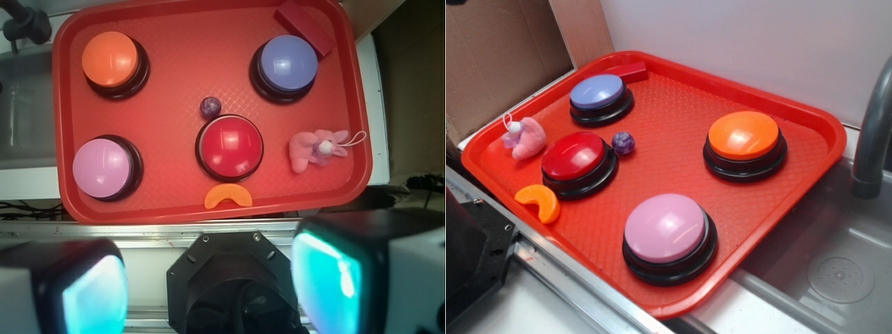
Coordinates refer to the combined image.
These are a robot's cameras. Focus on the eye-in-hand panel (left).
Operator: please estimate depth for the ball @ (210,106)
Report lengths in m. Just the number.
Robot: 0.28
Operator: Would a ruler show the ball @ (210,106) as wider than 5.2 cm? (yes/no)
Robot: no
